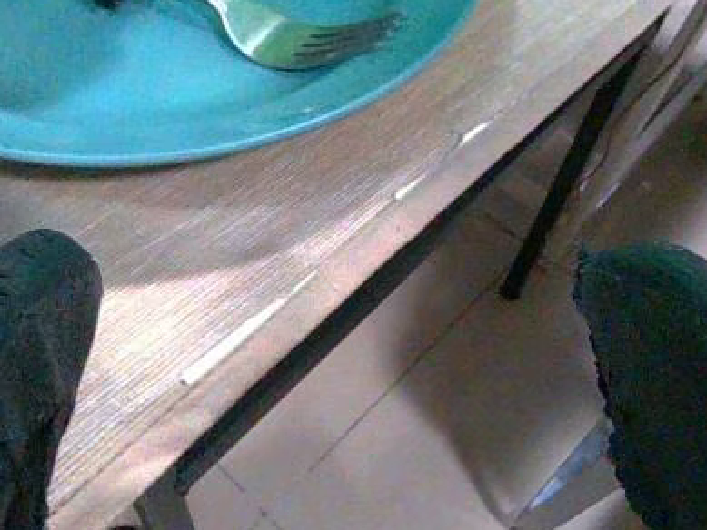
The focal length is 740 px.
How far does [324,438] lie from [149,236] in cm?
68.4

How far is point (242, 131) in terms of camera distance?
0.18 meters

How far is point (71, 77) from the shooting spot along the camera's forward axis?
0.22 m

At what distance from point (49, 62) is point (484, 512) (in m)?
0.73

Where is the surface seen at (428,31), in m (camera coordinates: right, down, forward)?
(0.021, -0.068, 0.214)

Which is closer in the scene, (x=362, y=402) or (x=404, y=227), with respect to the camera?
(x=404, y=227)

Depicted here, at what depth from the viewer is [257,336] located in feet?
0.59

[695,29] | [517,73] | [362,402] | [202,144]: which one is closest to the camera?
[202,144]

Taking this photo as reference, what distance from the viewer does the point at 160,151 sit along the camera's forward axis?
173 mm

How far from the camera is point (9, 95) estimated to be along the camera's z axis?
20.7 cm

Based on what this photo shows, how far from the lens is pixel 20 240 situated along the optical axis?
0.09m

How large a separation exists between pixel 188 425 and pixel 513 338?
79.2 centimetres

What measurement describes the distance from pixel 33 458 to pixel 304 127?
12.2cm

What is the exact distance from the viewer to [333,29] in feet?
0.75

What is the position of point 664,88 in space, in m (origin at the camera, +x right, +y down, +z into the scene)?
(0.319, -0.184, 0.778)

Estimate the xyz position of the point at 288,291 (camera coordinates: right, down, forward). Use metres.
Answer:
(-0.017, 0.007, 0.188)

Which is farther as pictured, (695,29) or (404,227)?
(695,29)

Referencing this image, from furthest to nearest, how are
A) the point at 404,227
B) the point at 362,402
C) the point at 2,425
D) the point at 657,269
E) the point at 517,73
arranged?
the point at 362,402 > the point at 517,73 > the point at 404,227 > the point at 657,269 > the point at 2,425

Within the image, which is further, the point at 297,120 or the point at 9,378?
the point at 297,120

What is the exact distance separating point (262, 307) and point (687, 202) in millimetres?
983

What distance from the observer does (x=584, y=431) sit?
88.6cm

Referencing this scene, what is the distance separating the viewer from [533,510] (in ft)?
2.65

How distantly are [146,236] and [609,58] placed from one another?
173 millimetres
